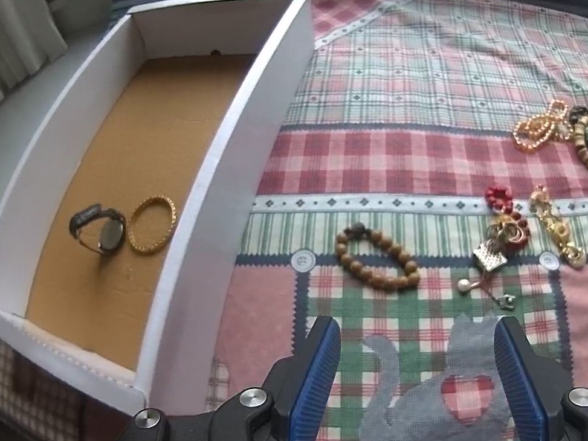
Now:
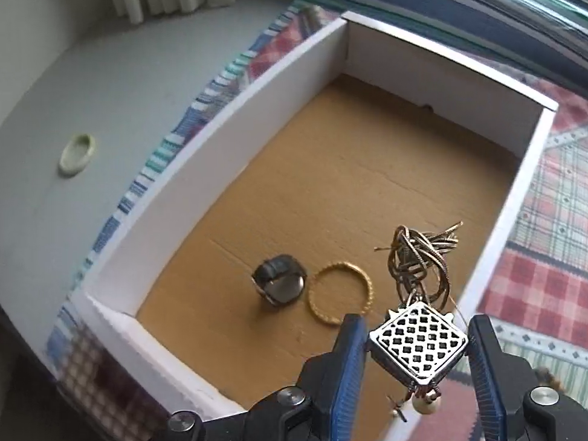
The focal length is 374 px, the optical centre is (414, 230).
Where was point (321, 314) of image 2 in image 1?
[140, 247]
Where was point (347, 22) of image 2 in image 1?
[131, 15]
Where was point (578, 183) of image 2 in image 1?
[371, 55]
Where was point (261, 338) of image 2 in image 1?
[104, 288]
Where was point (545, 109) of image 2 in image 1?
out of view
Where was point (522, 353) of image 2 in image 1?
[330, 217]
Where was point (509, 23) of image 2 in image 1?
out of view
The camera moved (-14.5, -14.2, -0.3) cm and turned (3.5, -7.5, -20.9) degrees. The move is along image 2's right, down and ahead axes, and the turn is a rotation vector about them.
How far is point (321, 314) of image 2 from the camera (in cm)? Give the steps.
In image 1: (140, 247)
Lens distortion: too large to triangulate
Depth ≈ 35.8 cm
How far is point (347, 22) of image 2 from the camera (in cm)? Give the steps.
In image 1: (131, 15)
Lens distortion: too large to triangulate
Depth ≈ 43.8 cm
